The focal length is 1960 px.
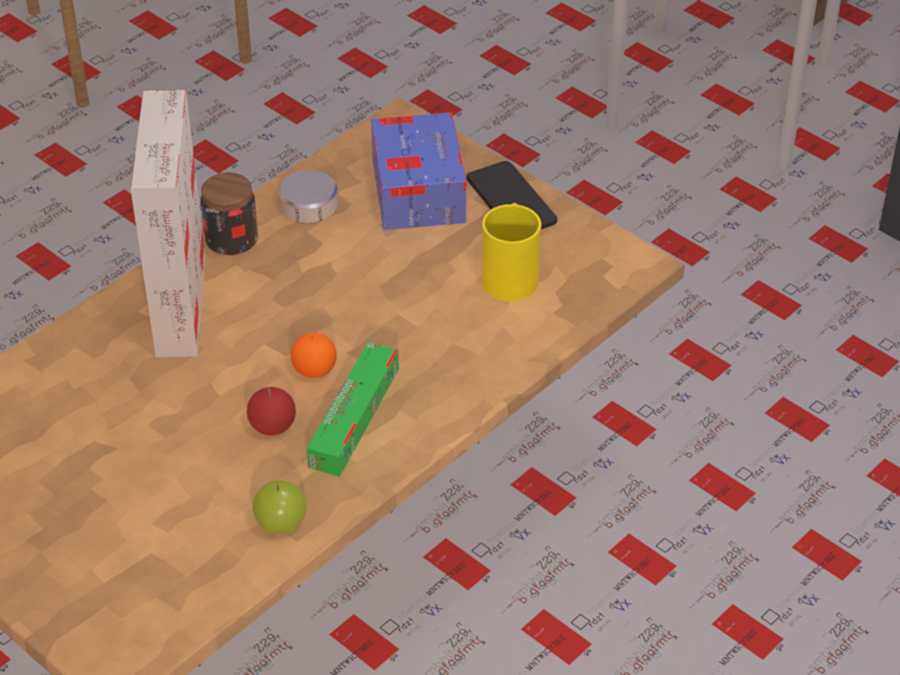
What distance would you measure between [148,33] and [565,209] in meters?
1.94

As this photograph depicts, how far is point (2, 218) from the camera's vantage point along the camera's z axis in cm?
402.9

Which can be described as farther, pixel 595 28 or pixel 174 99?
pixel 595 28

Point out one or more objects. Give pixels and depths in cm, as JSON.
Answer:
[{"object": "mug", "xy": [511, 252], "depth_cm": 262.2}, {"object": "box", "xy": [352, 409], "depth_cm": 248.7}]

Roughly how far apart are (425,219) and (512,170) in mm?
171

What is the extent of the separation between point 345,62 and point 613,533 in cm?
146.5

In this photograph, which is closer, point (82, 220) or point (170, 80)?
point (82, 220)

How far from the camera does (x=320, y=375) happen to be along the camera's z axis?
2.56 metres

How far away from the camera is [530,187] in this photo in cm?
284.2

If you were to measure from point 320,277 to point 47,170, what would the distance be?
5.224 ft

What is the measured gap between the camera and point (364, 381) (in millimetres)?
2521

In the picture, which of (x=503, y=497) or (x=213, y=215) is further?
(x=503, y=497)

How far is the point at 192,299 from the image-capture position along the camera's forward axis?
2.56 meters

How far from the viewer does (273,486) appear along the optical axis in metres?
2.37

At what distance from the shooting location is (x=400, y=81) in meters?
4.36

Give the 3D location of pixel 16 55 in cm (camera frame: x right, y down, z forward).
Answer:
(-97.8, -63.5, 442.6)

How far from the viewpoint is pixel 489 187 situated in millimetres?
2842

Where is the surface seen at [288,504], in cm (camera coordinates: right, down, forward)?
(-19.3, 20.1, 235.2)
